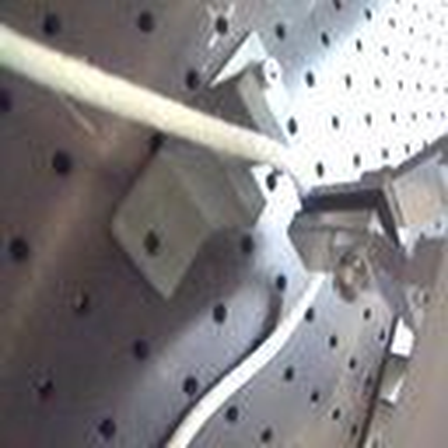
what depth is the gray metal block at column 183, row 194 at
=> 12.9 centimetres from the camera.
